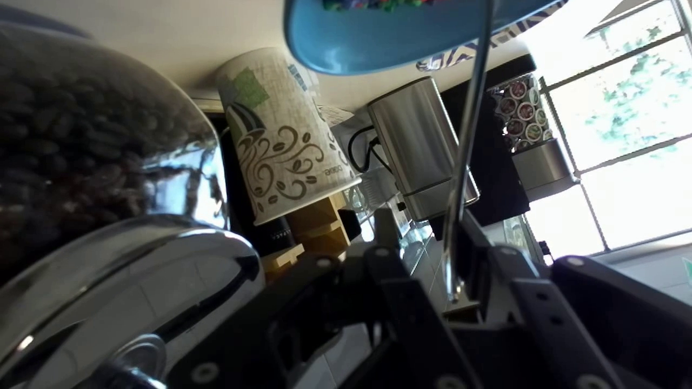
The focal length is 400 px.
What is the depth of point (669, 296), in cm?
10.5
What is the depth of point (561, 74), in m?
3.71
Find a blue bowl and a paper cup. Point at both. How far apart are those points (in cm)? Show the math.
Blue bowl: pixel (352, 42), depth ≈ 16.9 cm
Paper cup: pixel (294, 162), depth ≈ 27.0 cm
Gap across the image ≈ 5.8 cm
Depth gap = 27.0 − 16.9 = 10.1 cm
Straight-line distance = √(gap across the image² + depth gap²) = √(5.8² + 10.1²) = 11.6 cm
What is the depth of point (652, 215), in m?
3.63
